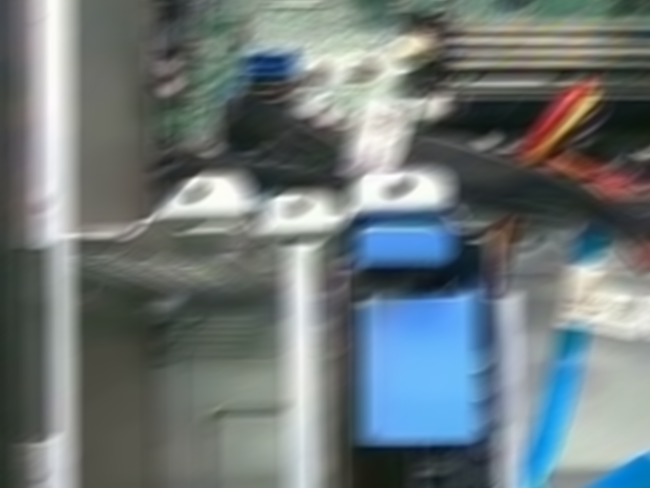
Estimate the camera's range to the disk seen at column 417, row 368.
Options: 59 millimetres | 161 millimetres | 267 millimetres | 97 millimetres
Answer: 161 millimetres
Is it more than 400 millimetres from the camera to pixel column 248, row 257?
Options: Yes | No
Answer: No
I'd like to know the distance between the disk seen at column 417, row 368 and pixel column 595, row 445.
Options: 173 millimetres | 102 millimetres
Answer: 173 millimetres
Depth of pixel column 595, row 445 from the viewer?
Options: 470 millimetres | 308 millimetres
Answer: 308 millimetres
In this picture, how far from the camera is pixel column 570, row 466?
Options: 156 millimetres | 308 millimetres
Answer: 308 millimetres
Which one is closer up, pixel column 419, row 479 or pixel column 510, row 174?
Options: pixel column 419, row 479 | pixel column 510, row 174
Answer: pixel column 419, row 479
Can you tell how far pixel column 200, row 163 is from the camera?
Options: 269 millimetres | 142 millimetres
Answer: 269 millimetres
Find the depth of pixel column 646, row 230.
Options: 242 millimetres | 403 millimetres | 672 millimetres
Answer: 242 millimetres
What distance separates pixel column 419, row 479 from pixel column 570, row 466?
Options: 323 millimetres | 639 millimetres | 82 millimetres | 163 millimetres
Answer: 163 millimetres
